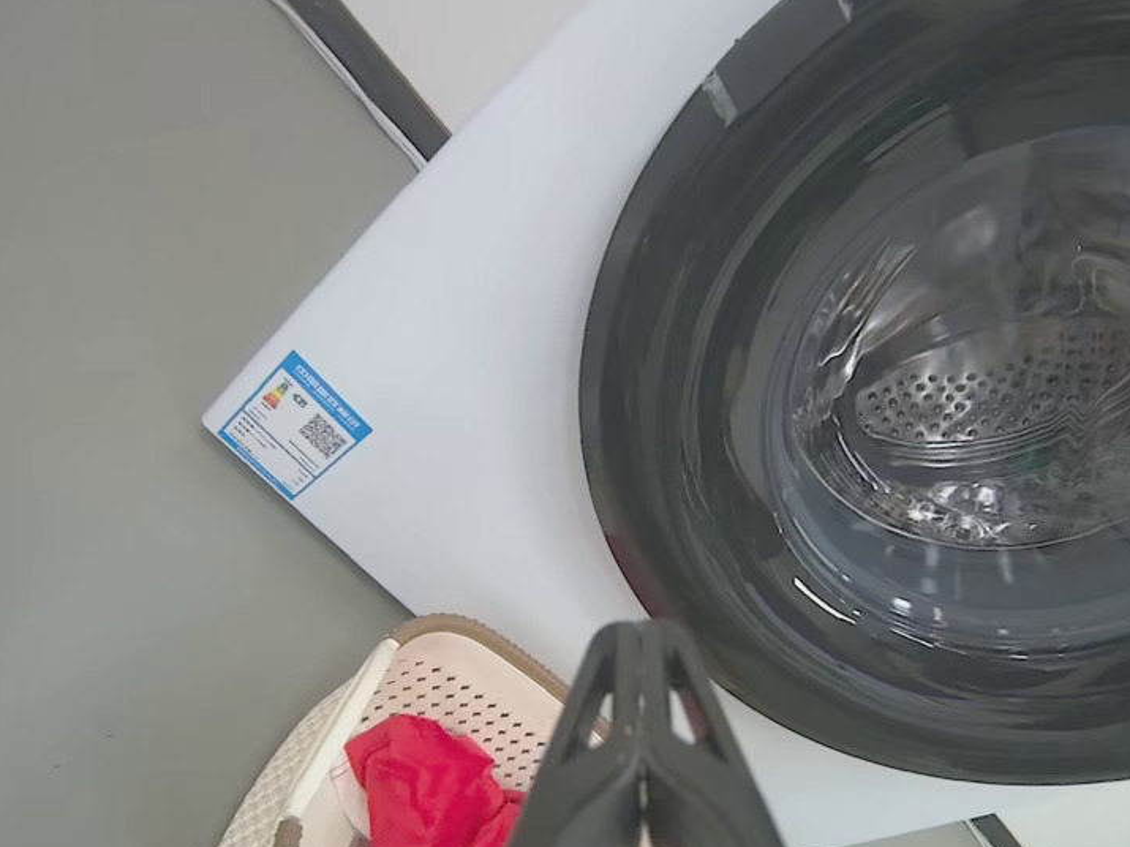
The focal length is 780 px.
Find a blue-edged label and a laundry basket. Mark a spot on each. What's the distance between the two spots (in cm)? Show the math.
Blue-edged label: at (293, 430), depth ≈ 52.9 cm
Laundry basket: at (446, 672), depth ≈ 51.9 cm
Offset across the image ≈ 19.6 cm
Depth offset = 52.9 - 51.9 = 1.0 cm
Distance = √(offset across the image² + depth offset²) = √(19.6² + 1.0²) = 19.6 cm
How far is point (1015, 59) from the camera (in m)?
0.301
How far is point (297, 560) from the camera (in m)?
0.576
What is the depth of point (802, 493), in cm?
47.6
